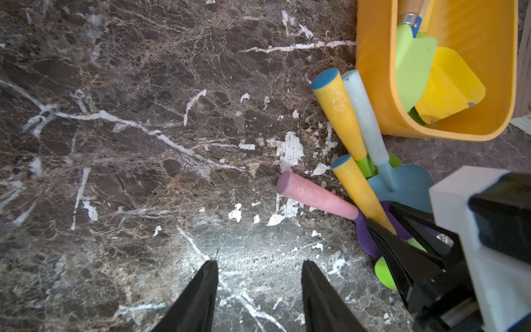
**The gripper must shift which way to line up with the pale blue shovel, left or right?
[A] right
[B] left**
[A]

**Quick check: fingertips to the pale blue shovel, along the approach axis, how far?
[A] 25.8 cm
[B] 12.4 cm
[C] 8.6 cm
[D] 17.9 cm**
[B]

